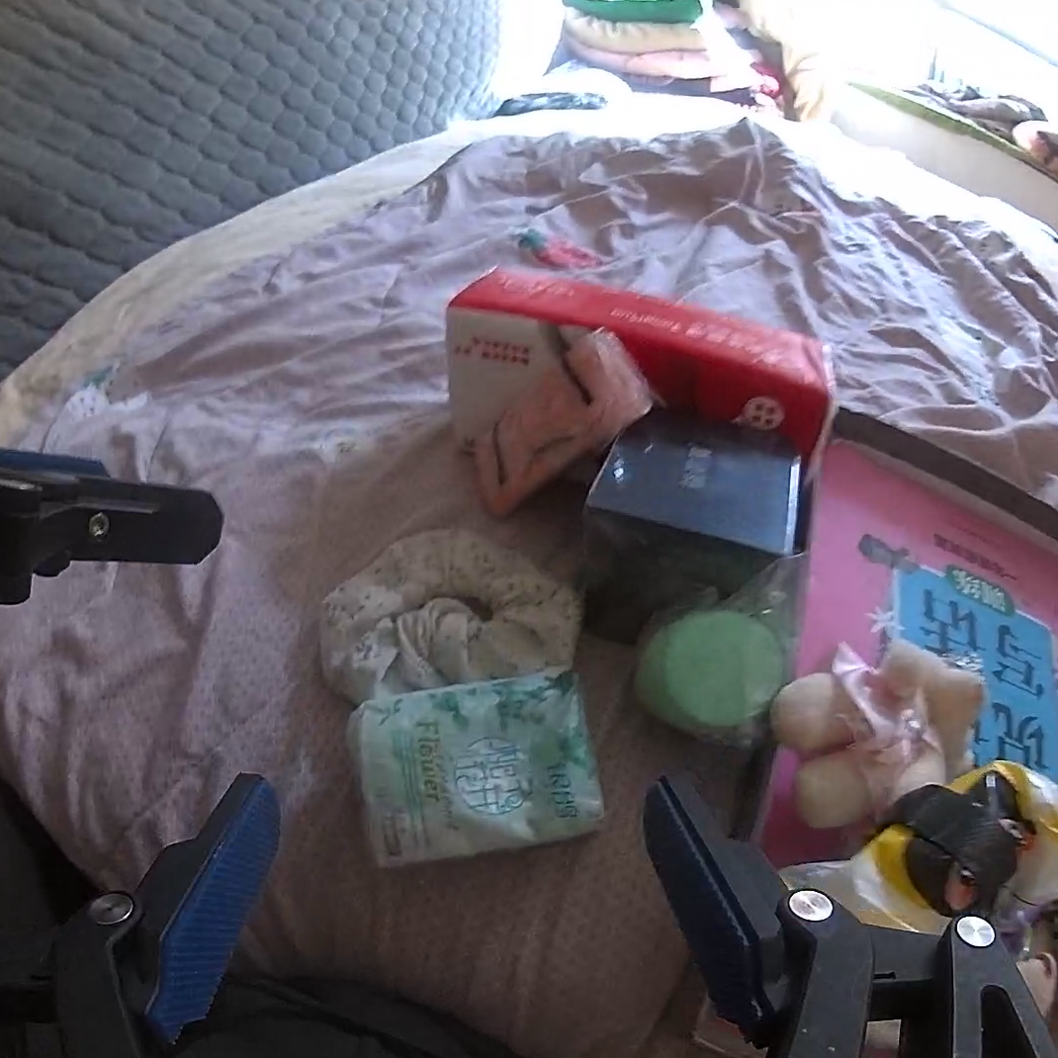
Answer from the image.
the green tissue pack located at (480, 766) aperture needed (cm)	7.5
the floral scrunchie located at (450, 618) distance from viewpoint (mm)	227
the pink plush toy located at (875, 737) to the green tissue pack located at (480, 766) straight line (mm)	123
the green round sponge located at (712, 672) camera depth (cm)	18.5
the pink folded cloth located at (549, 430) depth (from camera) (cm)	24.8
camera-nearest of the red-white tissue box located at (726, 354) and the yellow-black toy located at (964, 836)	yellow-black toy
